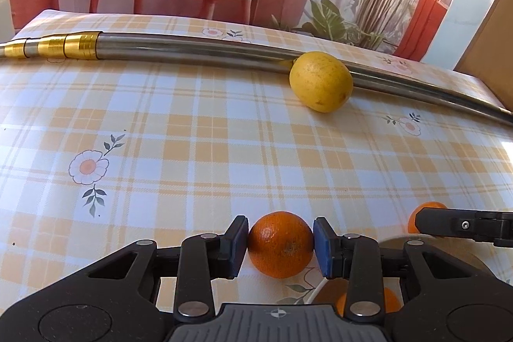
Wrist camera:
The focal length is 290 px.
<question>Does a band rising from the image's bottom edge touch the lemon before it touches the orange seen at (281, 244)?
A: yes
B: no</question>
<answer>B: no</answer>
<question>Pulled directly away from the camera, would the lemon lead the way ahead of the orange seen at (281, 244)?
A: no
B: yes</question>
<answer>B: yes</answer>
<question>Moving straight at a fixed speed, which of the orange seen at (281, 244) or the lemon would take the camera more seconds to touch?
A: the orange
B: the lemon</question>
<answer>B: the lemon</answer>
<question>Picture a shutter sliding down over the image from the top. Which gets covered first: the lemon or the orange seen at (281, 244)?
A: the lemon
B: the orange</question>
<answer>A: the lemon</answer>
